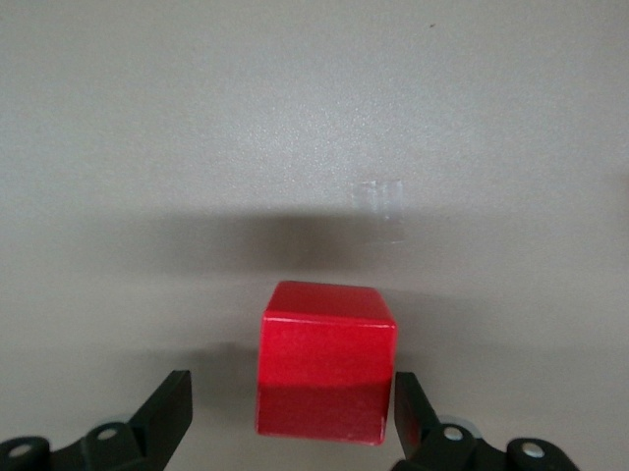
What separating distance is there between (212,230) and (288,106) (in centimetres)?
6.7

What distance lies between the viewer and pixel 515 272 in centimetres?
18.4

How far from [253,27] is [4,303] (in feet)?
0.587

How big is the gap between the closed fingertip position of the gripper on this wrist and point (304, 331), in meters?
0.042

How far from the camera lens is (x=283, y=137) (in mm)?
174

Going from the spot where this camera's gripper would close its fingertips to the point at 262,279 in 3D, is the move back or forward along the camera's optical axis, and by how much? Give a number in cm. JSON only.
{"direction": "forward", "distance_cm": 2.0}

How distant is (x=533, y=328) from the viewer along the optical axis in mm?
188

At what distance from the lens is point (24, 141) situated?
175 millimetres

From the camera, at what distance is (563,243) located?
0.182 m

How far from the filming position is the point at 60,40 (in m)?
0.168

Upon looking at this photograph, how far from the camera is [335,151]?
0.574ft

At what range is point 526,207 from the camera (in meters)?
0.179

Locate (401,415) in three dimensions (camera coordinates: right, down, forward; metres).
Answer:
(0.031, 0.064, 0.138)

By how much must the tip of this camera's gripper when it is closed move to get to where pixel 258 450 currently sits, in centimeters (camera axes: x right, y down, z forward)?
(-2.0, 4.8, 3.4)

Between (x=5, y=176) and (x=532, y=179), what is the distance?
247 mm

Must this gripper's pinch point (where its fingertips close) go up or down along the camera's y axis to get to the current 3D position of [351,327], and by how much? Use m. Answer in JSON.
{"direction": "up", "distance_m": 0.031}

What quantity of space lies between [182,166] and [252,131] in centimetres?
3.6

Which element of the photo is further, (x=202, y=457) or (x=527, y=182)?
(x=202, y=457)

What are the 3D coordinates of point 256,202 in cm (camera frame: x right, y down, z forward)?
(-2.9, -1.7, 17.9)

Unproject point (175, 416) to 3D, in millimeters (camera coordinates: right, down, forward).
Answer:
(-51, 63, 135)

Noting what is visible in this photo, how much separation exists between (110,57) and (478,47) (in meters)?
0.164

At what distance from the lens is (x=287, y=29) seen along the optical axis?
167mm

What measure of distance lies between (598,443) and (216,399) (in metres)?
0.199
